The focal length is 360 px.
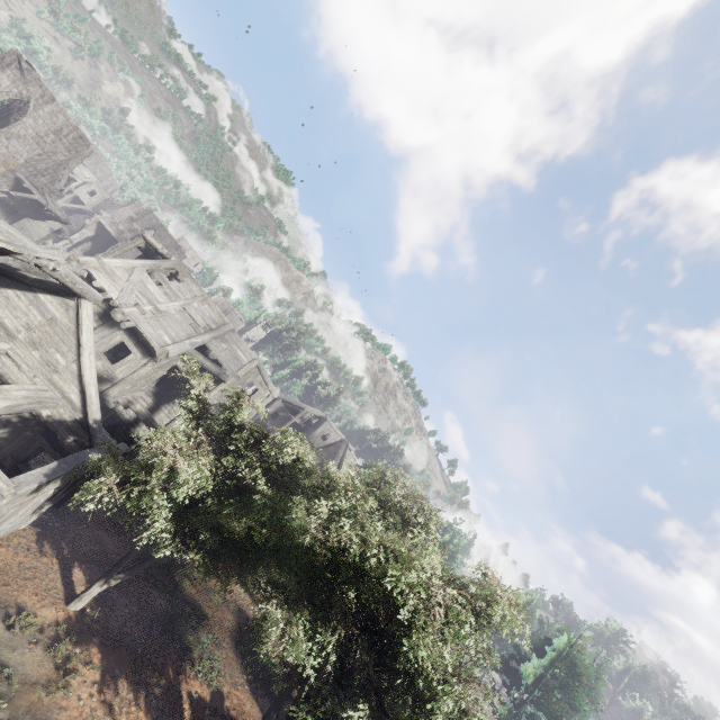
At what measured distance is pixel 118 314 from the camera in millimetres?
14461

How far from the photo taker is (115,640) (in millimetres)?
10023

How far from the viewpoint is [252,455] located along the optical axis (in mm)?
10070

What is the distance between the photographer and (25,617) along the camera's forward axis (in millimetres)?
8945

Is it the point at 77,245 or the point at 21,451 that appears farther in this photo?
the point at 77,245

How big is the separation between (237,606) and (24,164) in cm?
3060

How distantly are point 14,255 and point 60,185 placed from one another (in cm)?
2762

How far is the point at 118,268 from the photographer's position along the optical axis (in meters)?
16.0

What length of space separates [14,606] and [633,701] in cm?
9974

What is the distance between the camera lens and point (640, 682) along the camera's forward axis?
2940 inches

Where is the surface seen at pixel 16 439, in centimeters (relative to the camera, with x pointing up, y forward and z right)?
(-249, 1128, -1077)

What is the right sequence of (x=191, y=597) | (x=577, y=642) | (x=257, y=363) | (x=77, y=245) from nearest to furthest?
1. (x=191, y=597)
2. (x=257, y=363)
3. (x=577, y=642)
4. (x=77, y=245)

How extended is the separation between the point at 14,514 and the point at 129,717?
18.7 feet

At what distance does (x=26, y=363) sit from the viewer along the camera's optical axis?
11258 millimetres

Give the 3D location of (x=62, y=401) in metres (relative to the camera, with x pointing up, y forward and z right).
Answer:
(-1.31, 11.50, -9.51)

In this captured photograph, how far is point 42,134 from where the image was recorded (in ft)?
79.0

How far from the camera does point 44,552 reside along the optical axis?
11.1m

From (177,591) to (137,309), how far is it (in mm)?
11674

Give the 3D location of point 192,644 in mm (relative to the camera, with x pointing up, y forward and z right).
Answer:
(-9586, 12148, -5638)

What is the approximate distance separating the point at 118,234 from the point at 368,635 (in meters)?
53.6

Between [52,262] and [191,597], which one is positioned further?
[191,597]

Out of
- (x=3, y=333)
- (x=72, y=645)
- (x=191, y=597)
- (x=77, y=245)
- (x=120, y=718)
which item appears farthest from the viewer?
(x=77, y=245)

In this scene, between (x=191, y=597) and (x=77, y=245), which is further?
(x=77, y=245)
